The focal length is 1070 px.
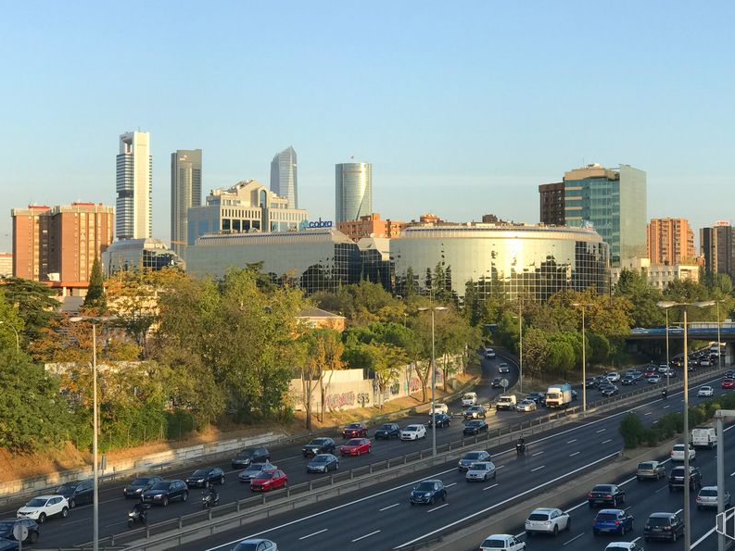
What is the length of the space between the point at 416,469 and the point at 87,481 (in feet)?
74.1

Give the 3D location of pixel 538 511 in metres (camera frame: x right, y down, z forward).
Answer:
(8.40, 11.58, 52.50)

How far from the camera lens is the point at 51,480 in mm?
70146

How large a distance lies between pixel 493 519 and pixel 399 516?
312 inches

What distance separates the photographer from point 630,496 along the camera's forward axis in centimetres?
6383

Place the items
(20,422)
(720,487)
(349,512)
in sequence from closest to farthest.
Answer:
(720,487)
(349,512)
(20,422)

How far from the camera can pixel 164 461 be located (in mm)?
79479

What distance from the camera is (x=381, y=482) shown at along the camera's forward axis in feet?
228

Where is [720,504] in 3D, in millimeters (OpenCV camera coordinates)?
(10863, 7043, 33034)

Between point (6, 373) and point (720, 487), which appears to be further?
point (6, 373)

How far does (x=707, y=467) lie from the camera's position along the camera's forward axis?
248 ft

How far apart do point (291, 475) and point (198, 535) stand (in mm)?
21991

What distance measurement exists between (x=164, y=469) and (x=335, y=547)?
99.0 feet

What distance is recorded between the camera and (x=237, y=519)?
180 feet

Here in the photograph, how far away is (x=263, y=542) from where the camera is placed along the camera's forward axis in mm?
44755

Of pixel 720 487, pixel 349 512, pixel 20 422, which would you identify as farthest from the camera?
pixel 20 422

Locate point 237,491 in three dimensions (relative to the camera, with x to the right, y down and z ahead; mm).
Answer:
(-8175, 13603, 67202)

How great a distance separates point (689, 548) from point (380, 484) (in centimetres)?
3039

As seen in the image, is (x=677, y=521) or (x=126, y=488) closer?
(x=677, y=521)

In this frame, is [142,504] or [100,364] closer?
[142,504]

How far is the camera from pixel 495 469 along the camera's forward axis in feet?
238

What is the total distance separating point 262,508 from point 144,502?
8556 mm

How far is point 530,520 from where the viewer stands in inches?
2049
